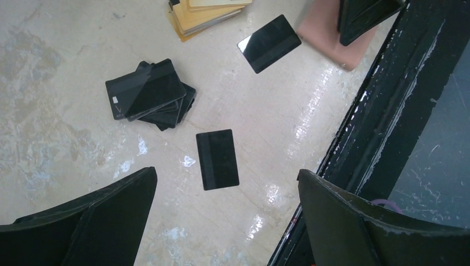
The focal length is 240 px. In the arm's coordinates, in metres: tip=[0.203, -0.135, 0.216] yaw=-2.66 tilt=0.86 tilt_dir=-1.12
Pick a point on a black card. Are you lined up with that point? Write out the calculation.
Black card: pixel (216, 147)
Where the gripper would land if it went straight down: (226, 153)
Error right in the image ≈ -0.014 m
Error up in the image ≈ 0.010 m
Image right, in the arm's axes = (cos(yaw), sin(yaw)) = (cos(-2.66), sin(-2.66)) = (-0.886, -0.463)
Image up, in the arm's axes = (-sin(yaw), cos(yaw)) = (0.463, -0.886)
Move = error right * image right + error up * image up = -0.014 * (-0.886, -0.463) + 0.010 * (0.463, -0.886) = (0.017, -0.002) m
Goal = tip + move = (0.203, -0.135) + (0.017, -0.002) = (0.220, -0.137) m
Distance to move = sqrt(0.017^2 + (-0.002)^2) = 0.017 m
Lined up (within 0.02 m)? 0.017 < 0.02, so yes
